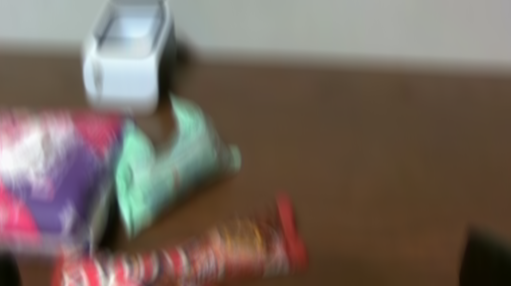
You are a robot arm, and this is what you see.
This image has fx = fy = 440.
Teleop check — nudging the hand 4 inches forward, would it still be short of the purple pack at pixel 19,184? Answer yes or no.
Yes
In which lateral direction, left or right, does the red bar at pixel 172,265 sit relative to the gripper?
left
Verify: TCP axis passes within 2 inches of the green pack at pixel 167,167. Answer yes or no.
No
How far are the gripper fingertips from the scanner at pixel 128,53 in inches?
16.2
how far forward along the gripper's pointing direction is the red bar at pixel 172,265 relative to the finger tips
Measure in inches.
5.7
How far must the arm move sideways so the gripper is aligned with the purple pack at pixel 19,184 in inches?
5.6 to the left
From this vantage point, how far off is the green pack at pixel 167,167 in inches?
13.0
